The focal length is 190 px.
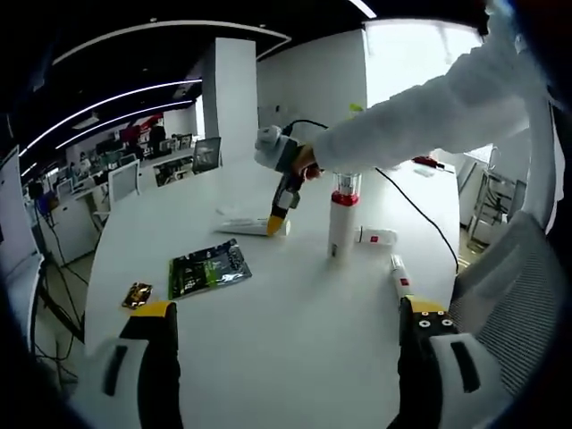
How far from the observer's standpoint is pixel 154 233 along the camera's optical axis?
0.436 meters

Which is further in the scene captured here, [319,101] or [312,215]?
[319,101]

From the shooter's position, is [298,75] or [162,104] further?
[162,104]

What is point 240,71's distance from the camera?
2.268 meters

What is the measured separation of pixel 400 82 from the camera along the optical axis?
65.13 inches

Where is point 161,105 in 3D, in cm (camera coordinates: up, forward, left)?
(351.3, 423.4, 410.9)

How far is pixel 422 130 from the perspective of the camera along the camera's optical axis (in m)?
0.181

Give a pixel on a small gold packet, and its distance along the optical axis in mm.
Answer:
(137, 294), 243 mm

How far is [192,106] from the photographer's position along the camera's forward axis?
16.411 ft

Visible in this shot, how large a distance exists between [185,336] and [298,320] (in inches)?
6.56

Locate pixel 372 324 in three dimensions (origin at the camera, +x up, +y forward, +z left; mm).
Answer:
(-152, 209, -114)

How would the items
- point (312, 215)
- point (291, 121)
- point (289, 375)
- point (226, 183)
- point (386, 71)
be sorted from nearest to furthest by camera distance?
point (289, 375), point (312, 215), point (226, 183), point (386, 71), point (291, 121)

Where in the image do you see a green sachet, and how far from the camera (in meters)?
(207, 268), 0.322 meters

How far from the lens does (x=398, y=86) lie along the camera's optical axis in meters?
1.707

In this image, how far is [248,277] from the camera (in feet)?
1.006

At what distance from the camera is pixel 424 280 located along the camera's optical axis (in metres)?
0.260

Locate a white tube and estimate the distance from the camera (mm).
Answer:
(246,227), 421 mm

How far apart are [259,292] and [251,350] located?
0.332 ft

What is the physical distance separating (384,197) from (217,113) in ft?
8.779

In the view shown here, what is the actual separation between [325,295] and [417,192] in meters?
0.617
